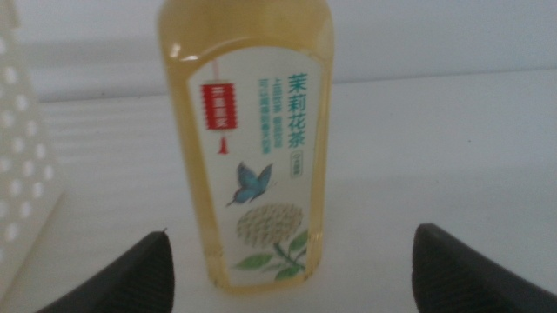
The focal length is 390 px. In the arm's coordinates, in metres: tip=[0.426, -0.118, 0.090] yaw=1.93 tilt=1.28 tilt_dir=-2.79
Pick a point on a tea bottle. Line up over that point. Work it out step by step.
Tea bottle: at (252, 148)
Spot straight below the gripper: below the picture
Offset right in the picture ≈ -0.014 m
Offset up in the picture ≈ 0.040 m
Picture right, in the arm's axes = (cos(yaw), sin(yaw)) = (cos(1.93), sin(1.93)) = (-0.352, 0.936)
Picture up, in the arm's axes = (-sin(yaw), cos(yaw)) = (-0.936, -0.352)
Move = offset right × picture right + offset up × picture up = -0.014 × (-0.352, 0.936) + 0.040 × (-0.936, -0.352) = (-0.033, -0.027) m
New position = tip + move = (0.426, -0.118) + (-0.033, -0.027) = (0.393, -0.145) m
Length of the move = √((-0.033)² + (-0.027)²) = 0.043 m
Lined up before the move (within 0.02 m)? 0.043 ≥ 0.02, so no
